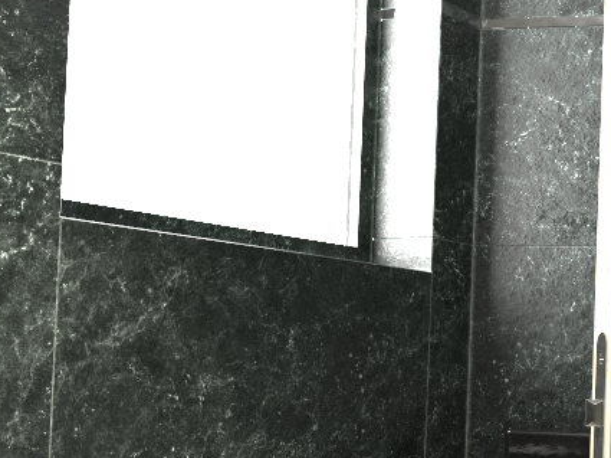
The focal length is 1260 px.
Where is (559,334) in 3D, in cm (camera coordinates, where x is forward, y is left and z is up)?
(303, -62, -26)

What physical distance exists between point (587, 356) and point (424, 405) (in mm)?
418

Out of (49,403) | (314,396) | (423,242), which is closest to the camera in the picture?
(49,403)

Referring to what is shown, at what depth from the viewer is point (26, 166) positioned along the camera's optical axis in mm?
2178

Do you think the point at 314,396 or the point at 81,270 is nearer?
the point at 81,270

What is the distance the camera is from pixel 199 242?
8.05ft

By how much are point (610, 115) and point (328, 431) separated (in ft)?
5.66

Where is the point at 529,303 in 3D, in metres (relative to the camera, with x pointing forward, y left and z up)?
(3.07, -0.55, -0.18)

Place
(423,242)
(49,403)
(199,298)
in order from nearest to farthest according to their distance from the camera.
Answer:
(49,403), (199,298), (423,242)

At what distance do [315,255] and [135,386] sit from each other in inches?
21.4

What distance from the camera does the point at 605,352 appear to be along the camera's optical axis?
1.05 m

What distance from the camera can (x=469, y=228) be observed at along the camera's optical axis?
10.3 ft

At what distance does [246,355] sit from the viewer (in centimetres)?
253

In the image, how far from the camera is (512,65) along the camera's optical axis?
3.16 metres

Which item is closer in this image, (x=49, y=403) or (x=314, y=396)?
(x=49, y=403)

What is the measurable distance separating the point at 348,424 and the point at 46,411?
0.78 meters

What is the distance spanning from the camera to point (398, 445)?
2888mm

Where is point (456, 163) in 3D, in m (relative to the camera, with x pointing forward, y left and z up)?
(3.10, -0.37, 0.16)

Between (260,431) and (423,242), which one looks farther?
(423,242)

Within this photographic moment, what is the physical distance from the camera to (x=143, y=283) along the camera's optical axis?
7.70 feet

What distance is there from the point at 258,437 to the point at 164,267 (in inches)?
16.2

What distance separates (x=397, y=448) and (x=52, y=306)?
1.00m

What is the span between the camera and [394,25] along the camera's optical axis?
125 inches
